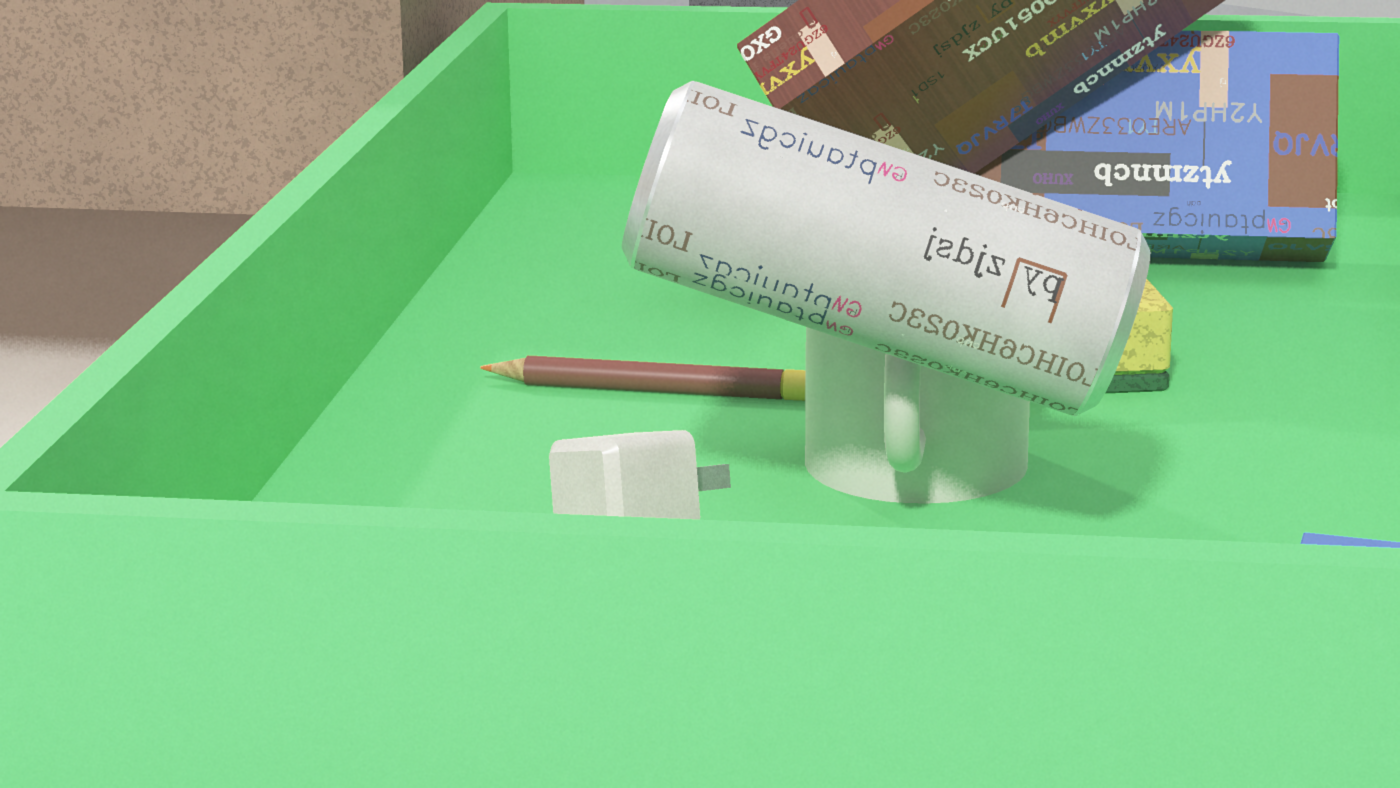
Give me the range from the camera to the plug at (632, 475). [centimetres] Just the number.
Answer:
67.2
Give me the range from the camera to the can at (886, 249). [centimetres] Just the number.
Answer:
69.9
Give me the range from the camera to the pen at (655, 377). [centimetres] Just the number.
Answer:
88.6
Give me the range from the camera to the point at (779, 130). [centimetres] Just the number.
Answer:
70.8
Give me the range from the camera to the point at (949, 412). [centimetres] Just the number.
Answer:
78.6
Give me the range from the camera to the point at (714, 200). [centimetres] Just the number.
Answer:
70.0
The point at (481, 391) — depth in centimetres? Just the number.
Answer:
89.5
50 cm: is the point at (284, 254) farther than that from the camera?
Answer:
yes
